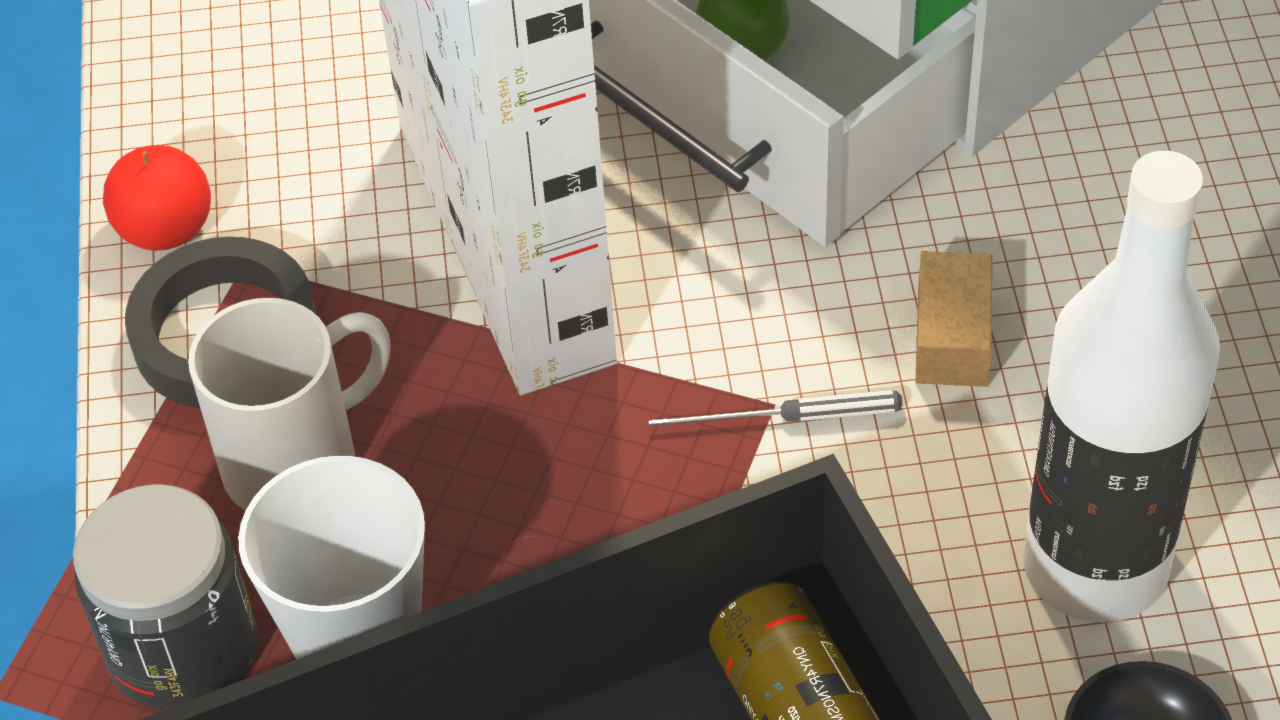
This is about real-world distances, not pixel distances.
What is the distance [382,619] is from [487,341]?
0.810 ft

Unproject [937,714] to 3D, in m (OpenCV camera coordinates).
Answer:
(0.139, 0.165, 1.198)

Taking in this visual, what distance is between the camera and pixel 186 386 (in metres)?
1.409

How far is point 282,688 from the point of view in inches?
46.49

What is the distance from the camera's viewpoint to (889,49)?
4.590ft

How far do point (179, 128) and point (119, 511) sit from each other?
1.191ft

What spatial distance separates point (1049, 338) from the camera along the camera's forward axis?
4.692 feet

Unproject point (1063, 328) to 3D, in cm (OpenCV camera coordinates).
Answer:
(19.6, -1.5, 118.9)

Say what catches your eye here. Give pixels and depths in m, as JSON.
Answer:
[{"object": "box", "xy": [954, 319], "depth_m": 1.397}, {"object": "bottle", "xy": [1124, 411], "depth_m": 1.174}]

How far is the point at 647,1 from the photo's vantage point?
145.0 centimetres

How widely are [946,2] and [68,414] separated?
1173 mm

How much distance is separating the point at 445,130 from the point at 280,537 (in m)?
0.242

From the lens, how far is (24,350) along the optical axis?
237.3 cm

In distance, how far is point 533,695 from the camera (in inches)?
50.32

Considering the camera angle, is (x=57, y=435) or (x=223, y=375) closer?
(x=223, y=375)

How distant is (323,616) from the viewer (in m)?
1.221

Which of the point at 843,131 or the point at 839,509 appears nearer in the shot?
the point at 839,509

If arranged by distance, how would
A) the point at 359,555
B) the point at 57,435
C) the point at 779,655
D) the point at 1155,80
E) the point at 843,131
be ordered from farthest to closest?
the point at 57,435 → the point at 1155,80 → the point at 843,131 → the point at 359,555 → the point at 779,655
